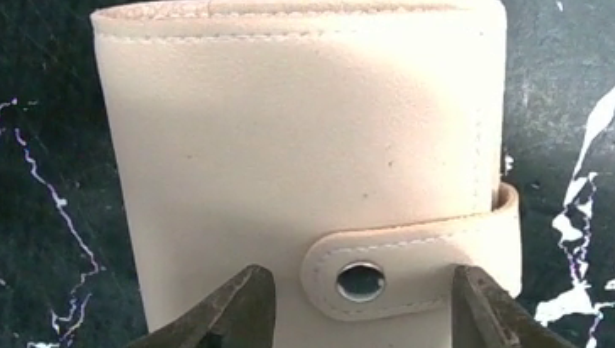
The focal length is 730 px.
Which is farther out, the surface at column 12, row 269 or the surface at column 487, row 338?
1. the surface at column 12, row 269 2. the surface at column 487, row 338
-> 1. the surface at column 12, row 269
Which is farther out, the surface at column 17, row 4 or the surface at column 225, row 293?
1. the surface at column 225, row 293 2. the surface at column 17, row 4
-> 2. the surface at column 17, row 4
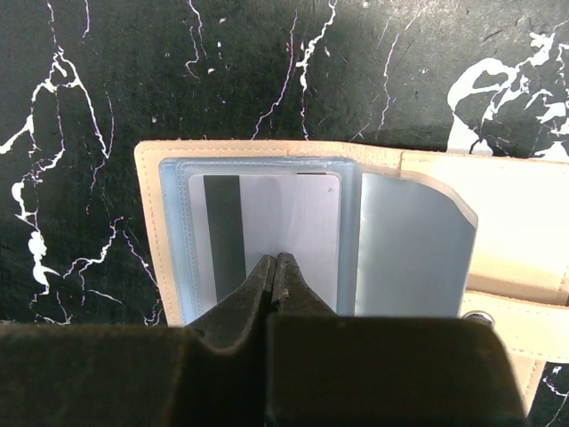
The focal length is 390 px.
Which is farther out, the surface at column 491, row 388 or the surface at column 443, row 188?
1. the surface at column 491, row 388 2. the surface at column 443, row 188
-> 2. the surface at column 443, row 188
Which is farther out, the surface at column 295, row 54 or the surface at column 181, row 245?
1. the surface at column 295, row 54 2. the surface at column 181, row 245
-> 2. the surface at column 181, row 245
